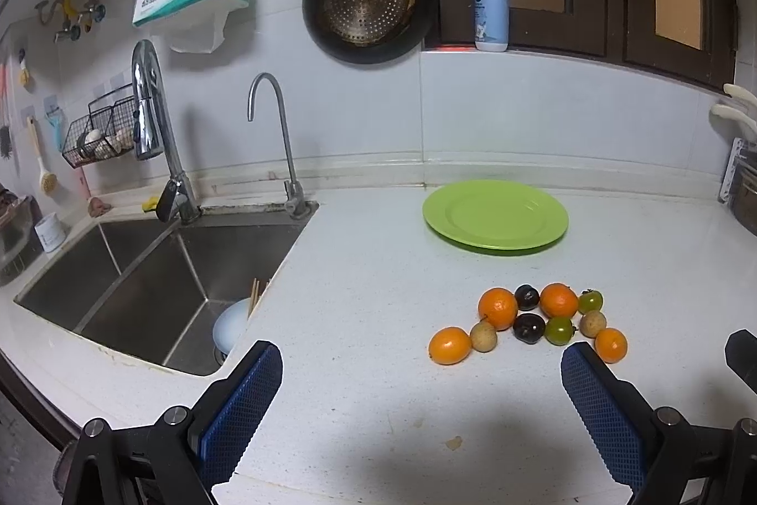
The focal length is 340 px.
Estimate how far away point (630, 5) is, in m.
0.450
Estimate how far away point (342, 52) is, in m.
0.486
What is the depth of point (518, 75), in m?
0.513
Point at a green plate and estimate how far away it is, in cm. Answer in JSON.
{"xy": [482, 212], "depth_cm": 51.6}
